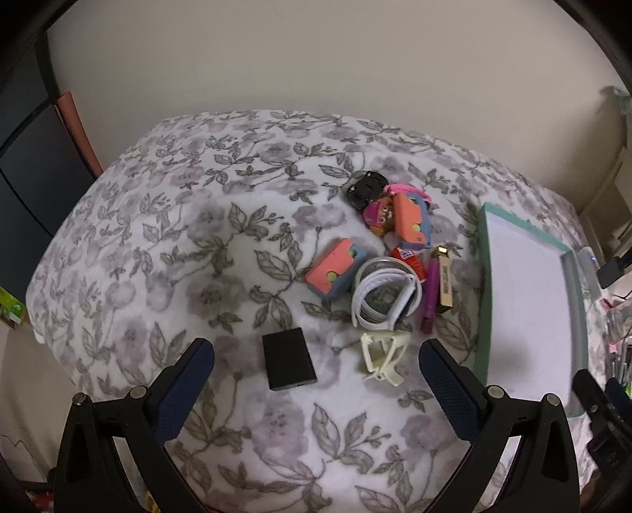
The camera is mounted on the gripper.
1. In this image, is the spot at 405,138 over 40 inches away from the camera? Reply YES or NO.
NO
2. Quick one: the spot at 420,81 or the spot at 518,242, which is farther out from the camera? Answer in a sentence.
Of the spot at 518,242 and the spot at 420,81, the more remote from the camera is the spot at 420,81.
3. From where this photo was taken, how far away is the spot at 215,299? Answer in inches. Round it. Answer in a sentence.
The spot at 215,299 sits 10 inches from the camera.
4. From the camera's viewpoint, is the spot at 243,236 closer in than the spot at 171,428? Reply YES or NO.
NO
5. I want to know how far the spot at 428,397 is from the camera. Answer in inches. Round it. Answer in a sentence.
The image puts the spot at 428,397 at a depth of 8 inches.
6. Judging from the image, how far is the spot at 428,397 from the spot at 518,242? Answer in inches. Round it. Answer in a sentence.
The direct distance between the spot at 428,397 and the spot at 518,242 works out to 11 inches.
